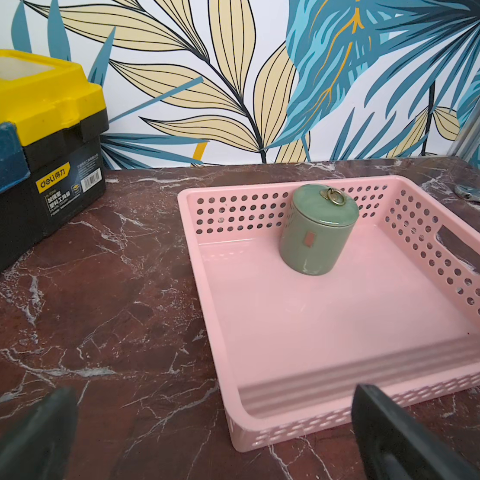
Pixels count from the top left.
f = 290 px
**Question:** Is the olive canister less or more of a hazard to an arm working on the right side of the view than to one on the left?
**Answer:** More

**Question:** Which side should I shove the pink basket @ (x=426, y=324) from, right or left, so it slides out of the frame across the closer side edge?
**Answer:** Left

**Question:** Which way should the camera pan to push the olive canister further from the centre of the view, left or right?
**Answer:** Left

